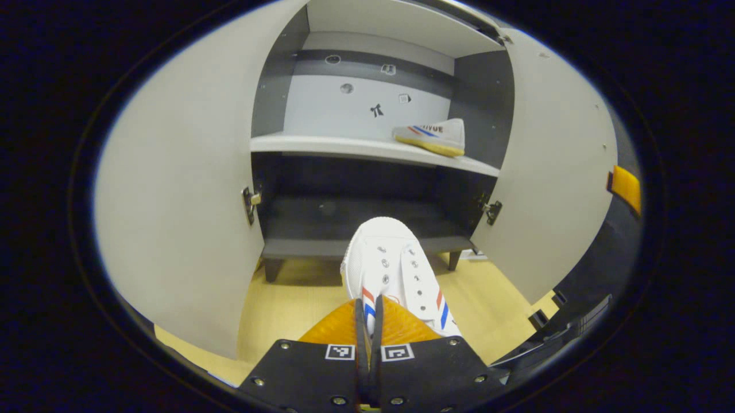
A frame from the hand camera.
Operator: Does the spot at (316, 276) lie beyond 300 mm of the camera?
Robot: Yes
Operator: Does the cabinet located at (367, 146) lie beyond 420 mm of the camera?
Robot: No
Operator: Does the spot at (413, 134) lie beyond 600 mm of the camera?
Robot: No
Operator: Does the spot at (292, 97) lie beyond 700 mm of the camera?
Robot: No
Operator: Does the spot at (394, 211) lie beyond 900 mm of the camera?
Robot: No
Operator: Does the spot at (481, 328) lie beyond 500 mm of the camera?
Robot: No
